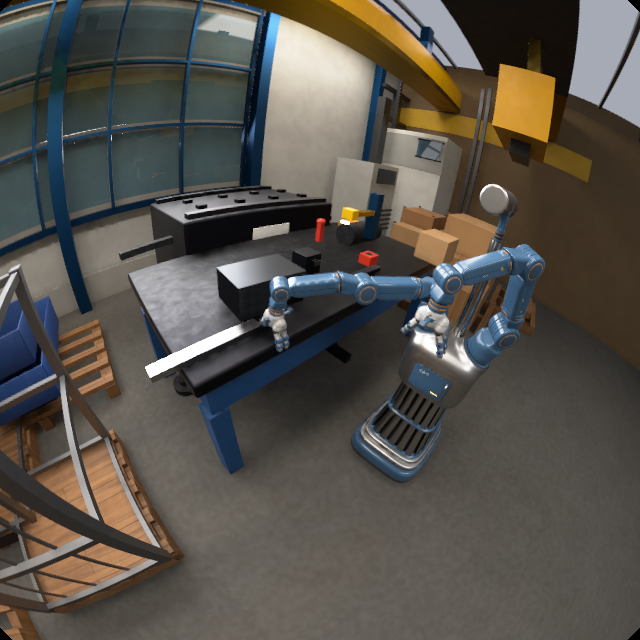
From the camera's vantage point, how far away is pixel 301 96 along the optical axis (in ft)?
9.994

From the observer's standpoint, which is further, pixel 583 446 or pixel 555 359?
pixel 555 359

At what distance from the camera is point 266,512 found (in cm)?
114.7

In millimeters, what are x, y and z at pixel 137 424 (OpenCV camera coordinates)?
(-1228, 703, 1413)

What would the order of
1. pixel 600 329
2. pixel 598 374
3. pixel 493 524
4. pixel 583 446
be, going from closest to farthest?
pixel 493 524, pixel 583 446, pixel 598 374, pixel 600 329

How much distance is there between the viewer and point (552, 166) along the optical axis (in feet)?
9.678

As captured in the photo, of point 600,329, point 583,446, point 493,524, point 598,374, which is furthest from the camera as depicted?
point 600,329

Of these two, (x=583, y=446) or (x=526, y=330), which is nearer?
(x=583, y=446)

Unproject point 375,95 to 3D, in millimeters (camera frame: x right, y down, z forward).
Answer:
(1044, -4222, 3710)

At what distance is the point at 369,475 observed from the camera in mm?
1398

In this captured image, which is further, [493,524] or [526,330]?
[526,330]

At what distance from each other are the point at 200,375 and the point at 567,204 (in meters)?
5.823

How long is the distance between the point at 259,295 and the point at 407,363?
707mm

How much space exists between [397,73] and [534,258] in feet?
13.129

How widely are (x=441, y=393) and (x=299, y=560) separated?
107.7cm

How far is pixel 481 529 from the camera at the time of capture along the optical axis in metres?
1.054

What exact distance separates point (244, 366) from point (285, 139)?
12.293ft

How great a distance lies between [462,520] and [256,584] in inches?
47.36

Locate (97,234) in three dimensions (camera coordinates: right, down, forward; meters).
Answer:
(-2.487, -0.956, 2.153)

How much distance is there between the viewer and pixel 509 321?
0.805m

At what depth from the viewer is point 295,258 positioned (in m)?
1.490

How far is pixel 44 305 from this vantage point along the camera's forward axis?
1484mm

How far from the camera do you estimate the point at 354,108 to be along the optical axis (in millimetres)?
3840
